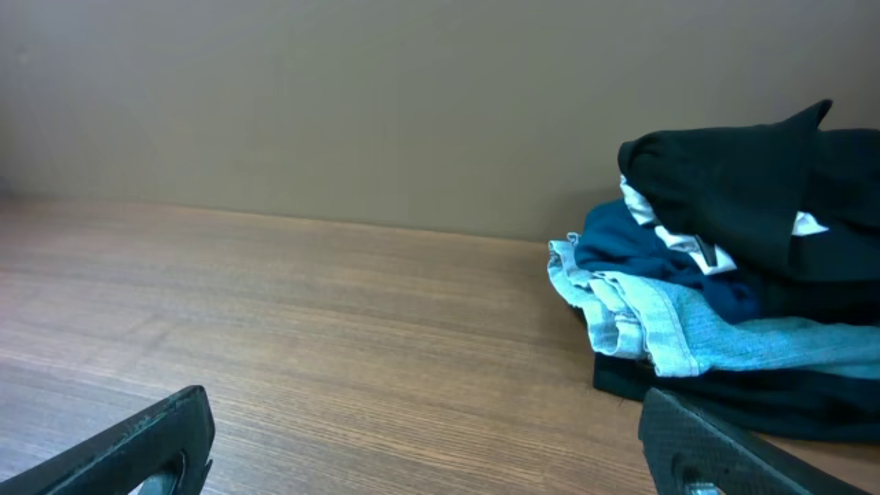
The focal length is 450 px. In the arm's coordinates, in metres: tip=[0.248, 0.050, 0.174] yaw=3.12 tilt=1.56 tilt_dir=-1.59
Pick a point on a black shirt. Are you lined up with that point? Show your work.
Black shirt: at (750, 173)
Going straight down, the gripper lands: below the picture
Gap right in the picture ≈ 0.249 m
Gap up in the picture ≈ 0.277 m
Picture right, in the arm's axes = (cos(yaw), sin(yaw)) = (cos(3.12), sin(3.12)) = (-1.000, 0.022)
Picture up, in the arm's axes = (-sin(yaw), cos(yaw)) = (-0.022, -1.000)
Move = gap right · picture right + gap up · picture up = 0.249 · (-1.000, 0.022) + 0.277 · (-0.022, -1.000) = (-0.255, -0.272) m
New position = tip + move = (0.248, 0.050) + (-0.255, -0.272) = (-0.007, -0.222) m
Length of the move = √((-0.255)² + (-0.272)²) = 0.373 m
Lined up (within 0.02 m)? 0.373 ≥ 0.02, so no
